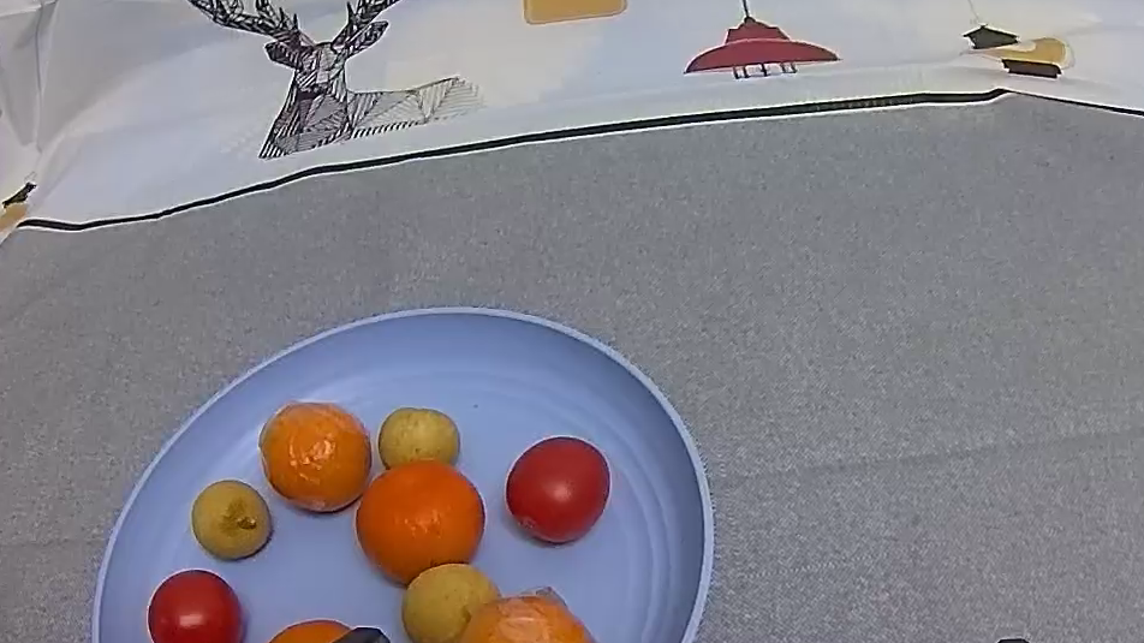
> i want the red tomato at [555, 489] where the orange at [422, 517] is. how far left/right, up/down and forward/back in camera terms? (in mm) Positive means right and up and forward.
(-38, -8, -9)
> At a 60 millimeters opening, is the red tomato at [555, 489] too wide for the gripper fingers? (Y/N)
N
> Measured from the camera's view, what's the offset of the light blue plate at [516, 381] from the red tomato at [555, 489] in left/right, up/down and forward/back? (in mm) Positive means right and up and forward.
(-21, 34, 44)
